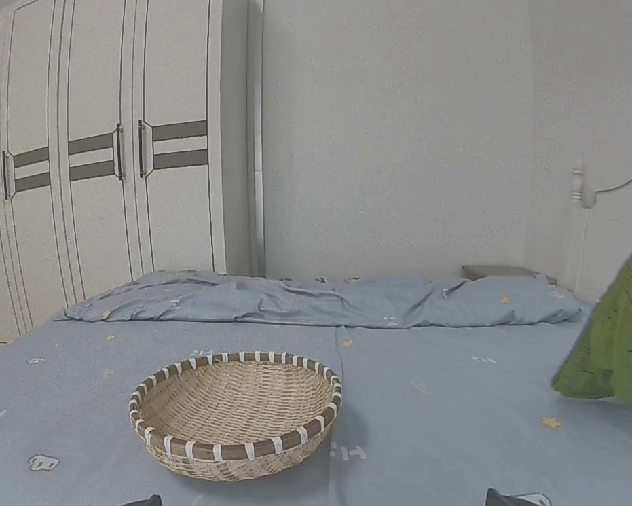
Q: Does the point at (127, 110) lie farther from the camera than the point at (429, 272)?
A: No B: Yes
A: A
Q: How far is the point at (429, 272) from the point at (530, 26)?
A: 2.50 m B: 1.63 m C: 1.06 m D: 3.84 m
A: B
Q: How far is the point at (391, 153) from where the picture was taken?
A: 1.92 m B: 0.93 m
A: A
Q: Give me the depth of the point at (298, 271).
A: 1.98 m B: 1.14 m C: 3.43 m
A: A
Q: Please estimate how far the point at (127, 110) lies from the point at (391, 153).
A: 2.04 m B: 0.85 m C: 1.31 m D: 3.16 m
A: C
Q: Find the distance between the point at (459, 230) and the camera.
A: 3.99 m B: 0.46 m C: 1.94 m D: 0.95 m
A: C
